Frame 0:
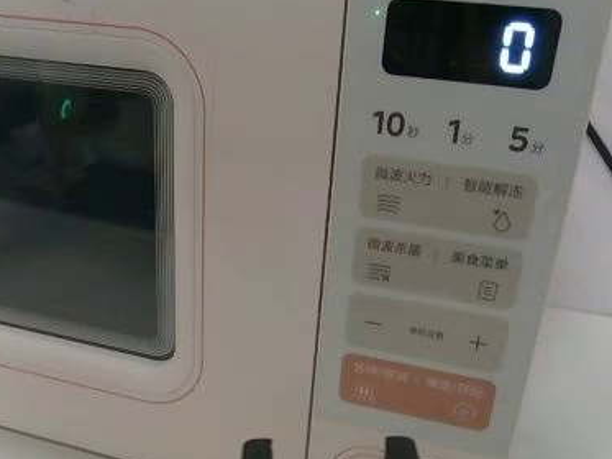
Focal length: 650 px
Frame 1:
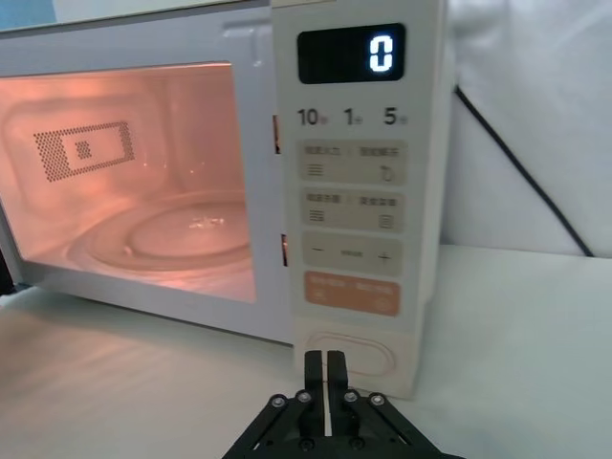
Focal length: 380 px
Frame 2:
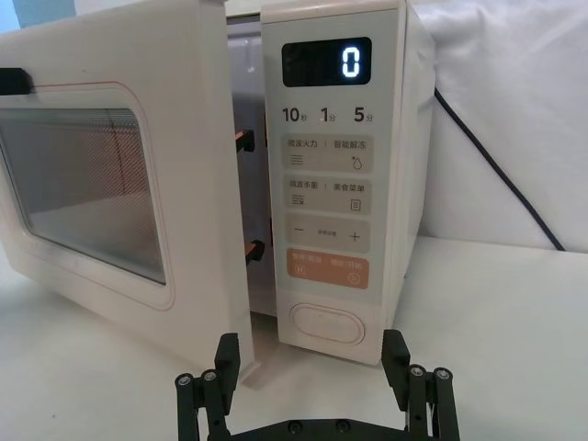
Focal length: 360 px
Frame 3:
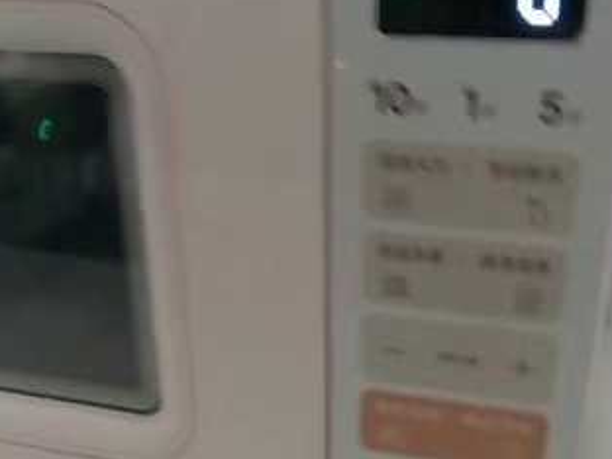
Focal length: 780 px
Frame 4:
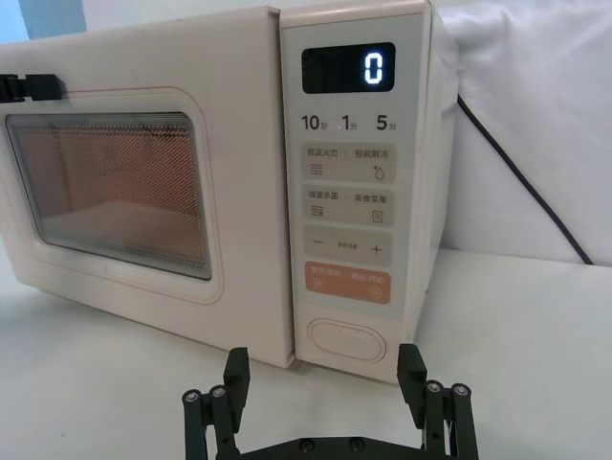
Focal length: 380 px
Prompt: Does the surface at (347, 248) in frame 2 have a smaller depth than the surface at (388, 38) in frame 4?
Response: No.

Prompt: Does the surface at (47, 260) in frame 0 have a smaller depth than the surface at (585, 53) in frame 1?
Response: Yes.

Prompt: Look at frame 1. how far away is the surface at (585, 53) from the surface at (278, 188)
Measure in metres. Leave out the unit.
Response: 0.360

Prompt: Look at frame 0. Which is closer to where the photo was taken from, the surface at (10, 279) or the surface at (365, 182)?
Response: surface at (365, 182)

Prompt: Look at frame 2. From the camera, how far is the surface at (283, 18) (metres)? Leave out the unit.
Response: 0.203

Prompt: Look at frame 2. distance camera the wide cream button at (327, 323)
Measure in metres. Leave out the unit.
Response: 0.265

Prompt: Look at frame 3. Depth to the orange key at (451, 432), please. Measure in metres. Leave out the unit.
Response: 0.234

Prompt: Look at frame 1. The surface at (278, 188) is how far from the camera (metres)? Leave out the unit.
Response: 0.218

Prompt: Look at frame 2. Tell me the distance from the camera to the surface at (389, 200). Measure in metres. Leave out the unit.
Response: 0.217

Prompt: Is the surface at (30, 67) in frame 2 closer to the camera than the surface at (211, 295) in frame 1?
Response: Yes.

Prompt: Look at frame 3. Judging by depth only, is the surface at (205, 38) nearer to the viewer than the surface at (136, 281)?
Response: Yes.

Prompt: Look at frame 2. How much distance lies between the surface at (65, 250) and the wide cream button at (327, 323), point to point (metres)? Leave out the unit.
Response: 0.230

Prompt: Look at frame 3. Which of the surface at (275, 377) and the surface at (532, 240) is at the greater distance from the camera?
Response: surface at (275, 377)

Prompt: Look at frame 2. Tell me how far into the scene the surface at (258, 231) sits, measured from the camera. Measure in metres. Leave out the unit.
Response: 0.267

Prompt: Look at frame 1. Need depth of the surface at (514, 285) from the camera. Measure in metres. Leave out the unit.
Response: 0.393

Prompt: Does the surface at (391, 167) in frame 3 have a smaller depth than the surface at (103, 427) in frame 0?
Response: Yes.

